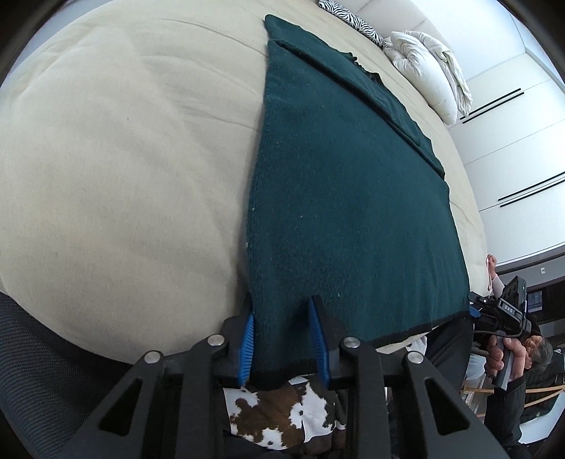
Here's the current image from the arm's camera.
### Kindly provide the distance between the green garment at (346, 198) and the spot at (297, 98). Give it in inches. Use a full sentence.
Measured in 3D, the distance from the green garment at (346, 198) to the spot at (297, 98) is 4.2 inches.

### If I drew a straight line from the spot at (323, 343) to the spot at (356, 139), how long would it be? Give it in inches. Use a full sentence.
The spot at (323, 343) and the spot at (356, 139) sit about 8.2 inches from each other.

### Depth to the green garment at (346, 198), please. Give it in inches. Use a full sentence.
The z-distance from the camera to the green garment at (346, 198) is 6.7 inches.

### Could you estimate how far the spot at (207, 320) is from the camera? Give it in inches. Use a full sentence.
The spot at (207, 320) has a depth from the camera of 3.8 inches.

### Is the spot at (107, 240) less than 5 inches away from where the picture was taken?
Yes

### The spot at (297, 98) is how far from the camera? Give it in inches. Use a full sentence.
The spot at (297, 98) lies at roughly 6.7 inches from the camera.

